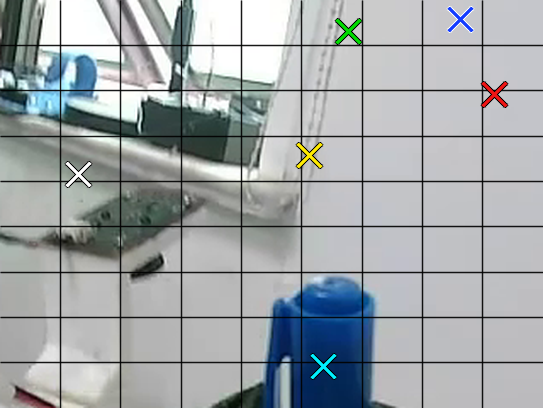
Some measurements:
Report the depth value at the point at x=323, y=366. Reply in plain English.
Maybe 11.0 cm.
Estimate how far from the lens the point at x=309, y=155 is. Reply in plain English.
Roughly 72.1 cm from the viewpoint.
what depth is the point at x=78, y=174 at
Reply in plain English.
Estimated at 103.1 cm.
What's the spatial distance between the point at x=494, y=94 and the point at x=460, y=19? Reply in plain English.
7.2 cm or so.
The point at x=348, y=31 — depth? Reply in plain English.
The point at x=348, y=31 sits about 70.0 cm away.
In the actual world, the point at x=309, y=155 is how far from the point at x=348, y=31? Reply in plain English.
roughly 11.7 cm
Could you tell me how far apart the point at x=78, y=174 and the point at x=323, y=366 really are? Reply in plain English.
I get 95.8 cm.
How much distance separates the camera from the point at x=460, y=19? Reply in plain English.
Roughly 61.0 cm from the viewpoint.
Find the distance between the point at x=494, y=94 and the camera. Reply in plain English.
The depth is 57.9 cm.
